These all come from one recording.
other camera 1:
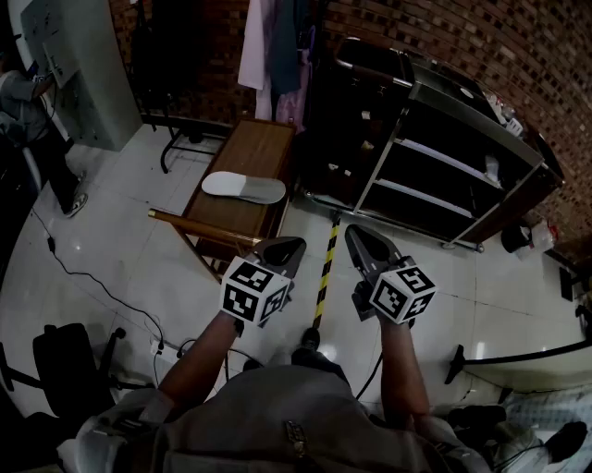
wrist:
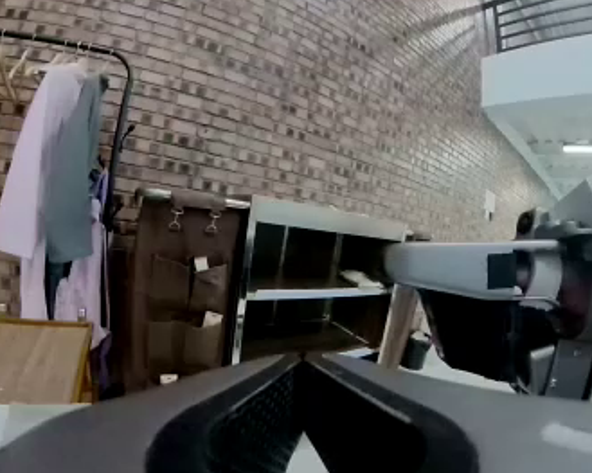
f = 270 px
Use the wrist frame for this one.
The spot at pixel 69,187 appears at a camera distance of 0.58 m.
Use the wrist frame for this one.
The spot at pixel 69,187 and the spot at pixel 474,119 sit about 3.15 m from each other.
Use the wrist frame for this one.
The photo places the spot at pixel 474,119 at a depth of 2.33 m.
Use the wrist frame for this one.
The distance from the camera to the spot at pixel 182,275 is 0.71 m.
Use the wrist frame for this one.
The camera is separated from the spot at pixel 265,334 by 1.30 m.
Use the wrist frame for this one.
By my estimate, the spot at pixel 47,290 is 0.69 m from the camera.
